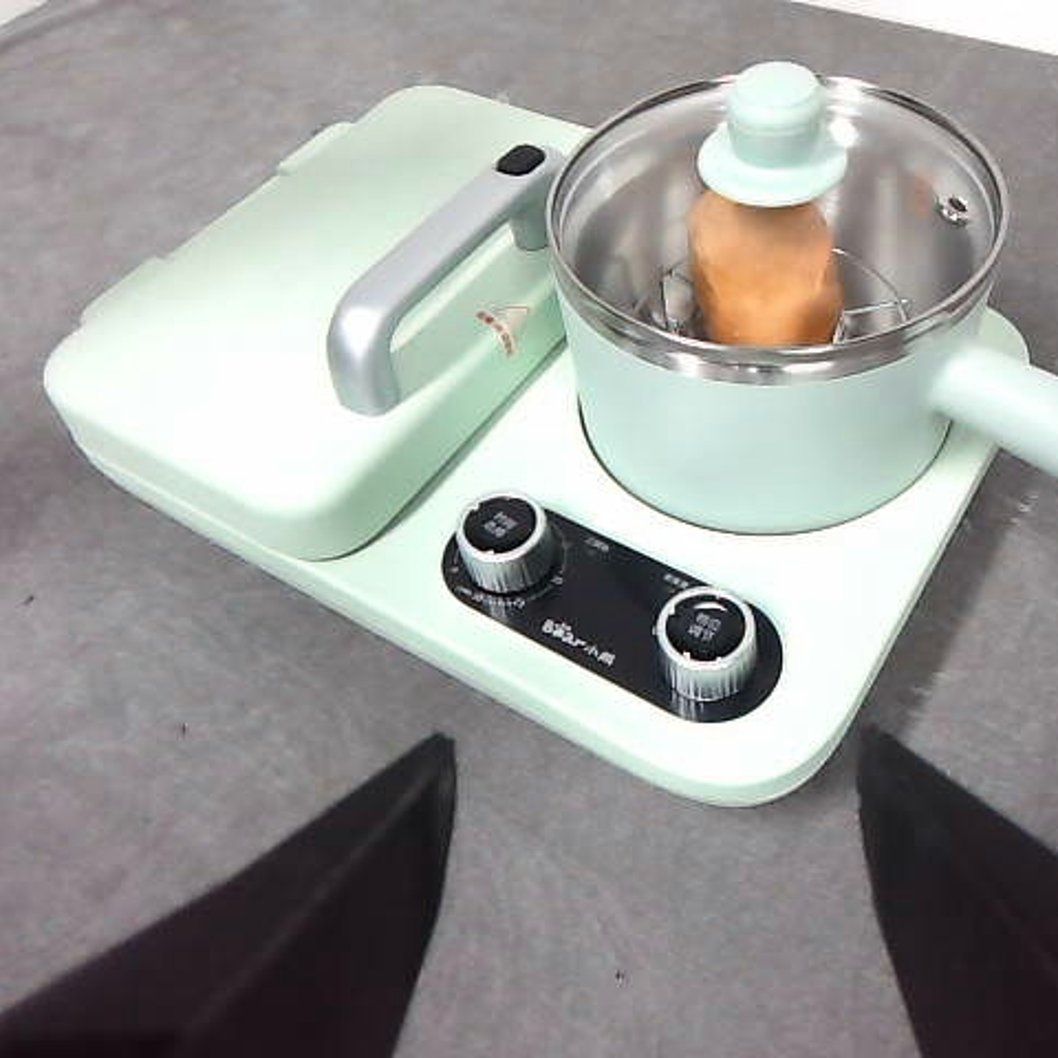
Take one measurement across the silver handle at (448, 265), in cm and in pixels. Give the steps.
Real size ≈ 13.2 cm
Endpoints: (333, 387), (554, 153)
Apparent size = √((554 - 333)² + (387 - 153)²) = 322 px
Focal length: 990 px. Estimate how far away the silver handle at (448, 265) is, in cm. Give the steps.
Depth = focal length × real size / apparent size = 990 × 13.2 / 322 = 40.6 cm
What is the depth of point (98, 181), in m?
0.647
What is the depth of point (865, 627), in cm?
34.6
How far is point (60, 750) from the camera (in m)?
0.400
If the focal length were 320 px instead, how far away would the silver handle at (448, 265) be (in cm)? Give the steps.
Depth = focal length × real size / apparent size = 320 × 13.2 / 322 = 13.1 cm
